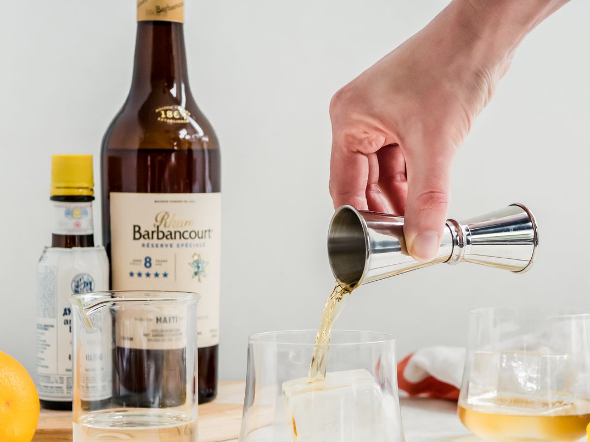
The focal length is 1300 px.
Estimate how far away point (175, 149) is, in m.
0.768
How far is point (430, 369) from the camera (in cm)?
86.7
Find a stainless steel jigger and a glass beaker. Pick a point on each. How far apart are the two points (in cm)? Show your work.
Stainless steel jigger: at (459, 243), depth ≈ 66.9 cm
Glass beaker: at (134, 385), depth ≈ 65.7 cm
Gap in the image plane ≈ 18.1 cm
Depth gap = 66.9 - 65.7 = 1.2 cm
Total distance = sqrt(gap in the image plane^2 + depth gap^2) = sqrt(18.1^2 + 1.2^2) = 18.1 cm
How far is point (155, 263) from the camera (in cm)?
75.8
